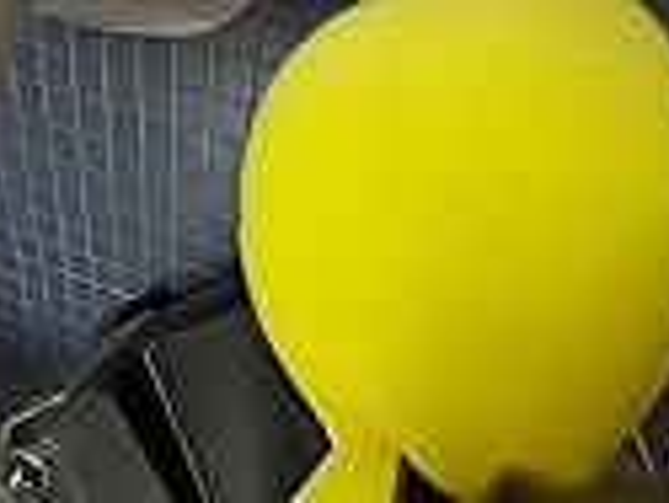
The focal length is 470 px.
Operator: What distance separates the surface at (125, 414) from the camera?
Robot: approximately 46.1 cm
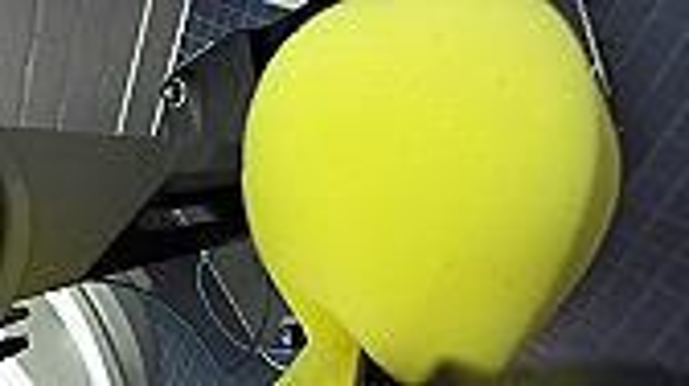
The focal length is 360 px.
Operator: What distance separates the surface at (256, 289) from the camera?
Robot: approximately 53.5 cm
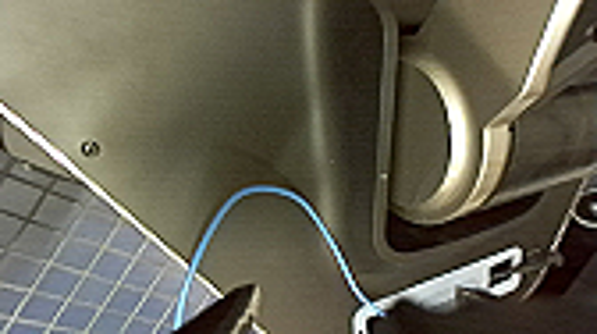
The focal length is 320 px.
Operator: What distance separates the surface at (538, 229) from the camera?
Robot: approximately 35.8 cm
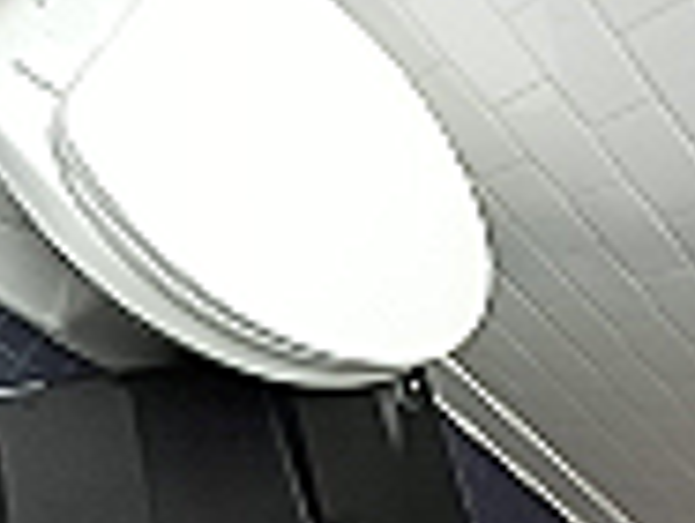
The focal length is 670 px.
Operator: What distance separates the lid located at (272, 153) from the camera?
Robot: approximately 59.5 cm
